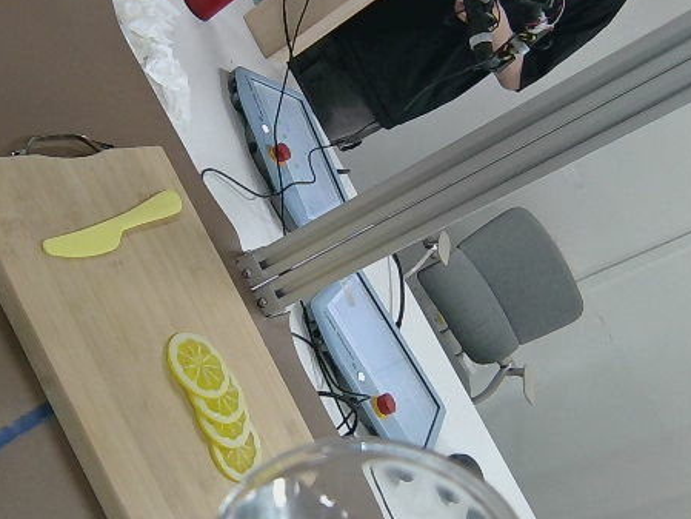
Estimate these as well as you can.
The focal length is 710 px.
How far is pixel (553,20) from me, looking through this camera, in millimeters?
About 1203 millimeters
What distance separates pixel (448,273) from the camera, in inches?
About 90.9 inches
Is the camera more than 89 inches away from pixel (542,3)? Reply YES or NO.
NO
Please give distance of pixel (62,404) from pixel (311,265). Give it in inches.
About 11.2 inches
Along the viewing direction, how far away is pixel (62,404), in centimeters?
About 44.1 centimeters
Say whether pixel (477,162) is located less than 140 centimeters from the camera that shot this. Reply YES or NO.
YES
